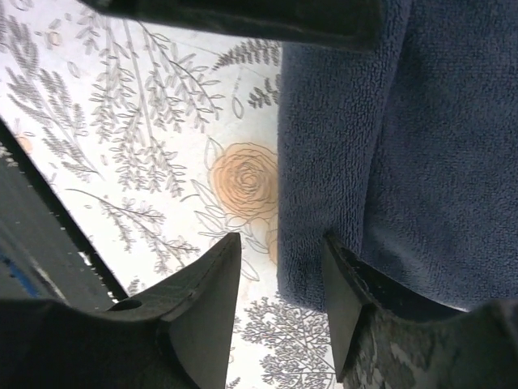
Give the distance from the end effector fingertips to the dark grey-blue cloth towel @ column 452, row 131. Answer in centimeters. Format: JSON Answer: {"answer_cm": 8.0}
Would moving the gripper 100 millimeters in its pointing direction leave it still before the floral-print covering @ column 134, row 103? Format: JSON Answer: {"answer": false}
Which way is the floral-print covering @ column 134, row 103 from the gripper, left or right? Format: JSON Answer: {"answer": "left"}
